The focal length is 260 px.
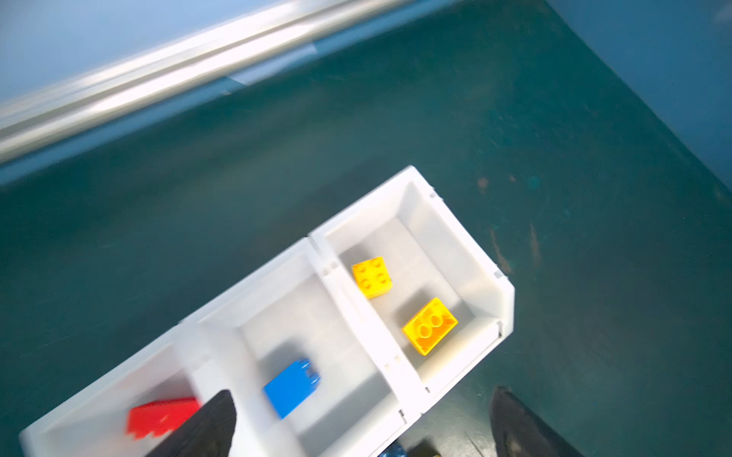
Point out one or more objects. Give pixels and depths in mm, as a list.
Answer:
- blue brick (292, 387): 232 mm
- red brick (162, 417): 229 mm

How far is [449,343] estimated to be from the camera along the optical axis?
26.7cm

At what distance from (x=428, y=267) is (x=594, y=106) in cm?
34.6

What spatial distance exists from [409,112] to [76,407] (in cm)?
43.7

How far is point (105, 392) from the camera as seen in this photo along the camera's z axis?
19.4 cm

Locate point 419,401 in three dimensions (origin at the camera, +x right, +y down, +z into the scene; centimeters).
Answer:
(4.5, 11.2, 19.8)

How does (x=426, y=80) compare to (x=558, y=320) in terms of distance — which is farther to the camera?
(x=426, y=80)

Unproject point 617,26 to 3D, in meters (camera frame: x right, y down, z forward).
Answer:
(0.396, -0.319, 0.397)

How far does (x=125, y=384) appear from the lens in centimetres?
20.0

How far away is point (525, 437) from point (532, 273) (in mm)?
281

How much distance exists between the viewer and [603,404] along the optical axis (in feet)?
0.88

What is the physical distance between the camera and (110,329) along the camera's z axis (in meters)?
0.28

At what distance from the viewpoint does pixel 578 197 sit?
331 mm

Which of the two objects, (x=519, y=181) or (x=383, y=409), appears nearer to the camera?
(x=383, y=409)

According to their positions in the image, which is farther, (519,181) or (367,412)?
(519,181)

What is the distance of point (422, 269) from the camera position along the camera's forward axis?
11.75 inches

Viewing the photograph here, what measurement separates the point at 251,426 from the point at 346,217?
0.557 ft

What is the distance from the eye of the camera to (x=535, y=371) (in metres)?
0.27
